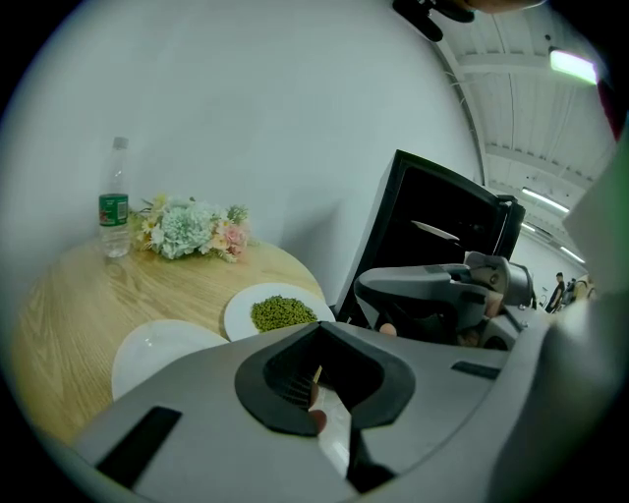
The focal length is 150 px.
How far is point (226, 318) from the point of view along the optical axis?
0.520ft

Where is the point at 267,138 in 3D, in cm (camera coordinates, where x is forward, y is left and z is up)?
(48.9, 19.4, 44.4)

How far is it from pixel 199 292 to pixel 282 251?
10.67 inches

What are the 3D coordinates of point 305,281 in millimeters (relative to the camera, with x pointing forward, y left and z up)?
(314, 25, -67)

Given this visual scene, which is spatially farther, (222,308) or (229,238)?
(229,238)

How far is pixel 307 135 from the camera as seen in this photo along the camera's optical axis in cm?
54.9

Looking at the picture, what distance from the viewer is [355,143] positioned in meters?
0.663

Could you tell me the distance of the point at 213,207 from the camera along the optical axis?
9.20 inches

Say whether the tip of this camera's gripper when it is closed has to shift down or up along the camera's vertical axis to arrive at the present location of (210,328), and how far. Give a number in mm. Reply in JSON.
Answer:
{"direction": "down", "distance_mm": 41}

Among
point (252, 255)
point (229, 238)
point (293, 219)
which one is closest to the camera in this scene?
point (229, 238)

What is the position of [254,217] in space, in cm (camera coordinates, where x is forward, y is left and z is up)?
(60.9, 27.3, 14.2)

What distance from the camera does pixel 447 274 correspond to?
93mm

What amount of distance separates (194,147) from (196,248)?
0.438 meters

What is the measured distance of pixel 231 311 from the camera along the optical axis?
171mm

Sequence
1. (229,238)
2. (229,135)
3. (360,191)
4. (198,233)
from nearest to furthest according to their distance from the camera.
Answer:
(198,233) → (229,238) → (229,135) → (360,191)

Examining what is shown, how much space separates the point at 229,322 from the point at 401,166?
0.462 meters

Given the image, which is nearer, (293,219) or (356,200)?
(293,219)

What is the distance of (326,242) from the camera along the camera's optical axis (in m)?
0.849

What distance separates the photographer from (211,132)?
38.4 centimetres

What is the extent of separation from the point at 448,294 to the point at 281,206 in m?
0.655

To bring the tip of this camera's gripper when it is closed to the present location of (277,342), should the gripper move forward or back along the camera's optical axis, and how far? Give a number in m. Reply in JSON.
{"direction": "back", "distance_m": 0.034}

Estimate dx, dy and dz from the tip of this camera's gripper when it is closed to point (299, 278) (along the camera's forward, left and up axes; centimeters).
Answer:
(20.9, 4.7, -0.9)

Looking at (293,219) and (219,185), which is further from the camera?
(293,219)

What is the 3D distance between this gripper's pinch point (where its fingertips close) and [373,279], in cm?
5.0

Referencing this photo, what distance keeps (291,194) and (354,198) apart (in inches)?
14.60

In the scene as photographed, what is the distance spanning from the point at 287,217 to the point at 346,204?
1.121 feet

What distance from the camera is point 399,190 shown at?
13.05 inches
